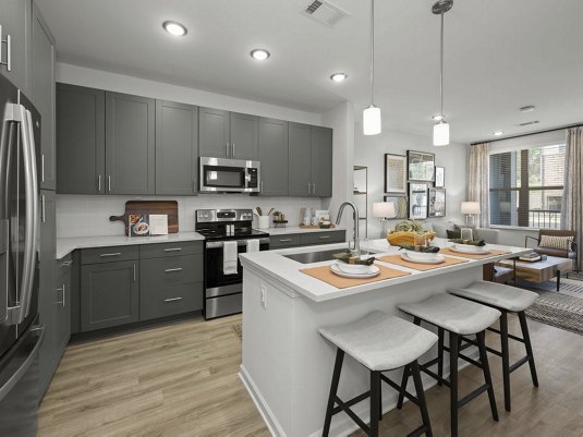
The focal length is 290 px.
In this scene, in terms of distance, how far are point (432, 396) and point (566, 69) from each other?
3.62 metres

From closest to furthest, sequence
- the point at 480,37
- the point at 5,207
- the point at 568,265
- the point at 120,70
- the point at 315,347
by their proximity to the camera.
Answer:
the point at 5,207 < the point at 315,347 < the point at 480,37 < the point at 120,70 < the point at 568,265

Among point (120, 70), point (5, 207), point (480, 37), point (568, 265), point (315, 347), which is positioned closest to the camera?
point (5, 207)

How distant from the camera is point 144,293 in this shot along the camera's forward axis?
2.80m

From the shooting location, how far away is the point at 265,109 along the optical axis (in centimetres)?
409

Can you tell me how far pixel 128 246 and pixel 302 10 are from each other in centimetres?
251

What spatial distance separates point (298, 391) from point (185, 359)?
132cm

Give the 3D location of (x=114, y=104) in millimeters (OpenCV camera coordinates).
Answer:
(-1775, -1151, 2884)

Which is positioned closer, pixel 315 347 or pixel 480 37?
pixel 315 347

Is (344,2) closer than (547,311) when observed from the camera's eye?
Yes

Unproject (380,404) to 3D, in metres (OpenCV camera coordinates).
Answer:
(0.53, 1.10, 1.69)

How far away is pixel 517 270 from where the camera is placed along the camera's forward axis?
3.95 metres

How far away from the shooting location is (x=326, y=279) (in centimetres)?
142

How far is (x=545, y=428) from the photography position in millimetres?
1628

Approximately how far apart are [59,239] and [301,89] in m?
3.14

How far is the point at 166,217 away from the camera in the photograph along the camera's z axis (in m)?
3.29

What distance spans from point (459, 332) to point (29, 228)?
1961 mm

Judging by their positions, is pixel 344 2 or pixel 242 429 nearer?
pixel 242 429

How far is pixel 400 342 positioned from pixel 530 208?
674 cm

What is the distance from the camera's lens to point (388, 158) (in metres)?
5.50

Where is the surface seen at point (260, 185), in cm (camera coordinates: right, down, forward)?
(-40, -43, 374)

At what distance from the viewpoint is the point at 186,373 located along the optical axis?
2166 mm

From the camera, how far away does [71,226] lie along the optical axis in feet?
9.86
